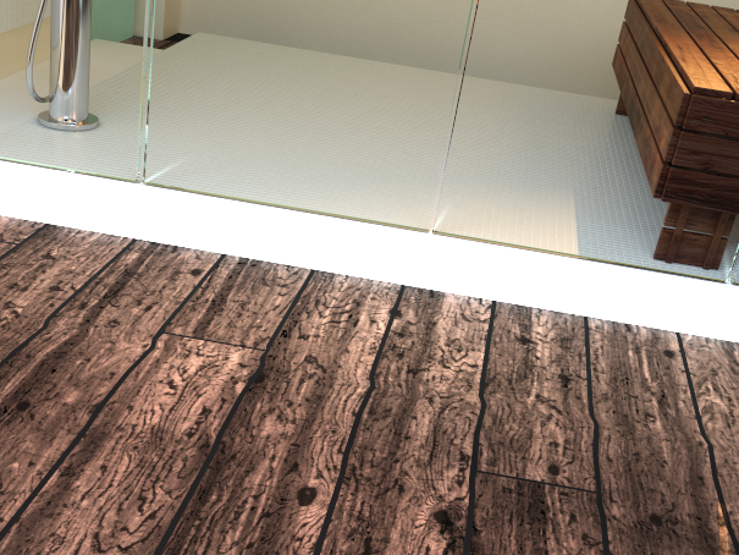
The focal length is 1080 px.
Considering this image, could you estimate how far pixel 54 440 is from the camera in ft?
5.69

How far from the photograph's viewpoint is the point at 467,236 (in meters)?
2.46

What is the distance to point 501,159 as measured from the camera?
2.37m

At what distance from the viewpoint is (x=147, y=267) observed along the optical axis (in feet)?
7.91

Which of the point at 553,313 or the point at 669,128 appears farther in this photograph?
the point at 553,313

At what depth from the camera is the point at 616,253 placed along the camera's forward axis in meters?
2.42

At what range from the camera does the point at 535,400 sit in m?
2.06

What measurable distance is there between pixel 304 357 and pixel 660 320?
2.83ft

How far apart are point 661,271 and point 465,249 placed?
17.6 inches

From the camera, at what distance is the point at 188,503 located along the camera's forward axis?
1.63 meters

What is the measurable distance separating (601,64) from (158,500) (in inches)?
50.4

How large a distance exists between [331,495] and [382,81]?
1.00 m

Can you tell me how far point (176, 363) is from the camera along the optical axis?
2.02 meters

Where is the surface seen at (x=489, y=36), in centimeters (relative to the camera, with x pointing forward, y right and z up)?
(226, 25, 50)

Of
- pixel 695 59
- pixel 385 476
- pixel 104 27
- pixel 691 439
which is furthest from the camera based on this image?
pixel 104 27

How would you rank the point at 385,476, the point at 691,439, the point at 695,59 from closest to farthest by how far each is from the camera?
the point at 385,476 < the point at 691,439 < the point at 695,59

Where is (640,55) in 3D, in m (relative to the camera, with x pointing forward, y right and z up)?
(2.23, 0.56, 0.46)

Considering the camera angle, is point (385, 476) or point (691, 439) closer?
point (385, 476)

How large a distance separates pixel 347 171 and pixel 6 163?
801mm

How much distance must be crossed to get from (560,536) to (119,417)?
0.75 meters

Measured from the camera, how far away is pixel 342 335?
2215mm

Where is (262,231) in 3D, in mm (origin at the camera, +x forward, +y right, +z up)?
(2496, -246, 105)
